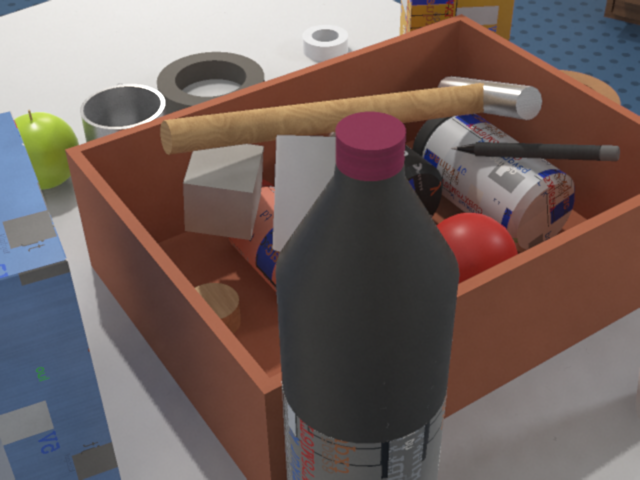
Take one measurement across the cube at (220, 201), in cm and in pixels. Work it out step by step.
Physical size ≈ 6.8 cm
Endpoints: (216, 234), (227, 147)
Size in the image = √((227 - 216)² + (234 - 147)²) = 88 px
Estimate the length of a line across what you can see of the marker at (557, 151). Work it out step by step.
Physical size ≈ 13.9 cm
Endpoints: (451, 148), (619, 153)
Size in the image = √((619 - 451)² + (153 - 148)²) = 168 px
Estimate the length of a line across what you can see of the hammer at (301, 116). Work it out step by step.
Physical size ≈ 30.8 cm
Endpoints: (160, 130), (539, 93)
Size in the image = √((539 - 160)² + (130 - 93)²) = 381 px
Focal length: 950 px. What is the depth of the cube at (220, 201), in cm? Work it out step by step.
Depth = focal length × physical size / size in the image = 950 × 6.8 / 88 = 73.4 cm
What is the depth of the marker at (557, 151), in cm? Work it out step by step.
Depth = focal length × physical size / size in the image = 950 × 13.9 / 168 = 78.6 cm
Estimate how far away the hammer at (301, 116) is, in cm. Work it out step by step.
Depth = focal length × physical size / size in the image = 950 × 30.8 / 381 = 76.8 cm
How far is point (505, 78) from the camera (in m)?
0.868
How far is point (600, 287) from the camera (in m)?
0.705
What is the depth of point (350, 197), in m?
0.410
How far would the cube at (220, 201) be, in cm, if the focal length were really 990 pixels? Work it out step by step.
Depth = focal length × physical size / size in the image = 990 × 6.8 / 88 = 76.5 cm
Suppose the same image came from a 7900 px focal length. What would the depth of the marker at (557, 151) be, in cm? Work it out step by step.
Depth = focal length × physical size / size in the image = 7900 × 13.9 / 168 = 653.6 cm
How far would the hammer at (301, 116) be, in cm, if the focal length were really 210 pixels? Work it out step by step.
Depth = focal length × physical size / size in the image = 210 × 30.8 / 381 = 17.0 cm
